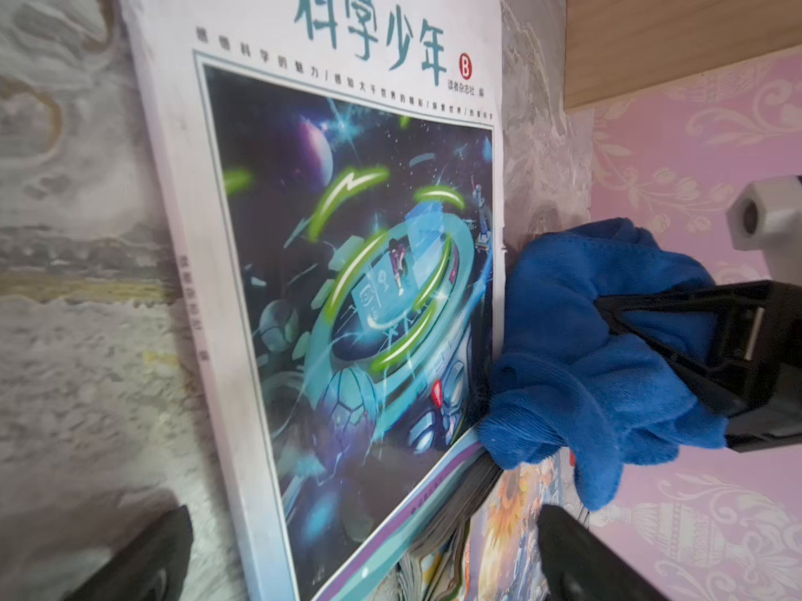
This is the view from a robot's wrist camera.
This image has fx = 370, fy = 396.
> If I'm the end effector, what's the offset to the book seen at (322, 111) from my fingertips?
Left 1.3 centimeters / up 9.1 centimeters / forward 6.6 centimeters
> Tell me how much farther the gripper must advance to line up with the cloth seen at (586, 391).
9.3 centimeters
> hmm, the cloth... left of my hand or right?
Right
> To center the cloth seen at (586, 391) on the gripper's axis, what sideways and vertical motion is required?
Right 11.7 centimeters / down 3.0 centimeters
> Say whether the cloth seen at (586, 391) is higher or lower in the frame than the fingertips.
Higher
